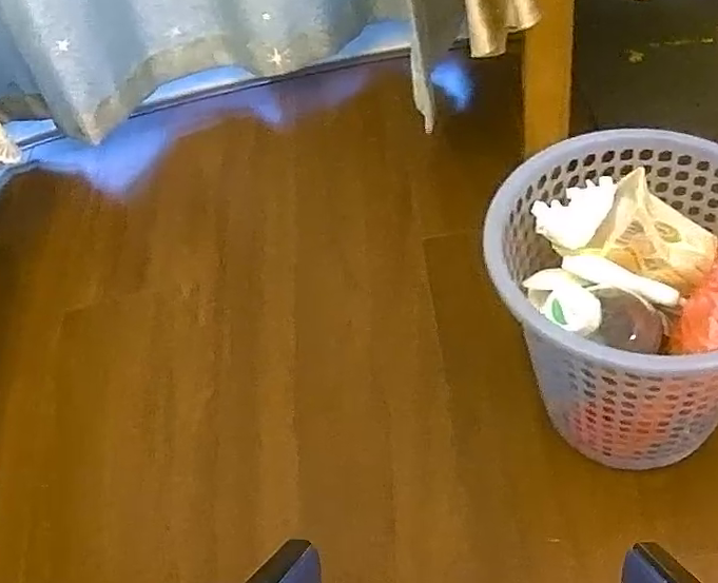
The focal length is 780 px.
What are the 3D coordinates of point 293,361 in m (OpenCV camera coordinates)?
(-0.064, 0.067, 0.772)

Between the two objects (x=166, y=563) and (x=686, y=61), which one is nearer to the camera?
(x=166, y=563)

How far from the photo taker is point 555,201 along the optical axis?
58.5 centimetres

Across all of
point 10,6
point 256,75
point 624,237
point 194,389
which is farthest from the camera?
point 256,75

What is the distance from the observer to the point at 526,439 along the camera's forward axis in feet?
2.186

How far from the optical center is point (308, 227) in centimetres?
89.0

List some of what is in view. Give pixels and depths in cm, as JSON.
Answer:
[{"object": "trash", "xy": [626, 279], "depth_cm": 56.6}]

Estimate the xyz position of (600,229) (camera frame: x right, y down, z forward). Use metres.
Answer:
(0.180, -0.049, 0.576)

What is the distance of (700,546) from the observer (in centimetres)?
56.9

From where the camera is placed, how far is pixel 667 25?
103.8 centimetres

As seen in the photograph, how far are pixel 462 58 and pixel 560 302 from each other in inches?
25.69

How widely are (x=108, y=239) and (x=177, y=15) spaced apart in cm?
32.0

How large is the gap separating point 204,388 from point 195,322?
90mm

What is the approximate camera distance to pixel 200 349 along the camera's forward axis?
806mm

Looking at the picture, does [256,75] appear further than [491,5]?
Yes

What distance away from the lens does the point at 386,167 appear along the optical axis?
0.934 meters

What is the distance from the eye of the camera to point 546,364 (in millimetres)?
558
